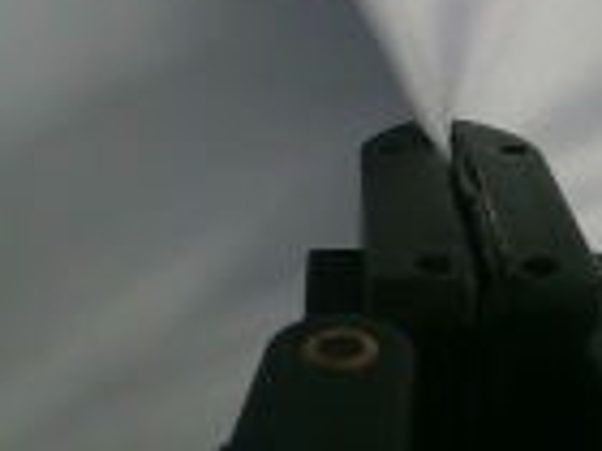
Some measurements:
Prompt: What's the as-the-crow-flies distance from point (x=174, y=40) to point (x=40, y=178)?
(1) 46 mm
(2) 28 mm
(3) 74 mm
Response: 2

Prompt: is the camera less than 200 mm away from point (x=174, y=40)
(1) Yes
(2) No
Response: 1

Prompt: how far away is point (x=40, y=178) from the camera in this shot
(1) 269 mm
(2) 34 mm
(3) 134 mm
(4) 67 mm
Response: 3

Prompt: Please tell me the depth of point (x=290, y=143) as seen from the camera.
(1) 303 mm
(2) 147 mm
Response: 2

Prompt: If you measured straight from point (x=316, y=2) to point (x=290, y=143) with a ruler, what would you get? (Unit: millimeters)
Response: 23 mm

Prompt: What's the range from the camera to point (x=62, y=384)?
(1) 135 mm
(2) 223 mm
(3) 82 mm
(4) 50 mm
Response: 1

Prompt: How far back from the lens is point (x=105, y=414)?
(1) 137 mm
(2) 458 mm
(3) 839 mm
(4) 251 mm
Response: 1

